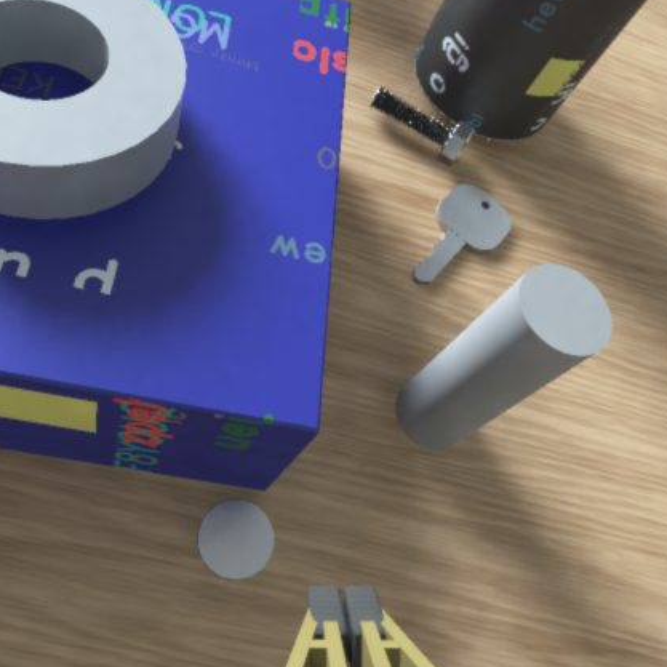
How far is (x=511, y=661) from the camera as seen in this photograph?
19.9 centimetres

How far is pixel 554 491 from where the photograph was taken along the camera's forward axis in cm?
22.9

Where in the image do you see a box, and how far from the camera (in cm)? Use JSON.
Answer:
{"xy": [125, 290], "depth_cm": 15.1}

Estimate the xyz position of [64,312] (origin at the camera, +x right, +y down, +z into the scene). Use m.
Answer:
(-0.059, -0.005, 0.144)

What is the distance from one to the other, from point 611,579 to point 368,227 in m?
0.144

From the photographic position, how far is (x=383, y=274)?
0.247 m

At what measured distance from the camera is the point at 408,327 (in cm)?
24.0

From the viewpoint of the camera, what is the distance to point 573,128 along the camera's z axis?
0.319 m

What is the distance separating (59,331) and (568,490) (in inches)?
6.75

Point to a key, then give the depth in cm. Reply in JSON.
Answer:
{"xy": [464, 229], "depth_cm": 26.5}

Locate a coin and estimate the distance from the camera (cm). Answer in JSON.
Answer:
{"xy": [235, 539], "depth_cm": 18.8}

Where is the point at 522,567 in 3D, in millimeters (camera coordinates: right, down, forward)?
(58, 72, 213)

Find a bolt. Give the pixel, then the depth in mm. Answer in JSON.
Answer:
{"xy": [424, 125], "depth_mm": 274}

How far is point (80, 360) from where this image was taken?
0.140 m

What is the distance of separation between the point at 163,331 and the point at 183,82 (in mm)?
60

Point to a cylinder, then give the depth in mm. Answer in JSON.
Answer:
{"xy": [506, 355], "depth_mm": 169}

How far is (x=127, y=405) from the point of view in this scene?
0.144 meters

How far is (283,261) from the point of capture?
16.8 cm
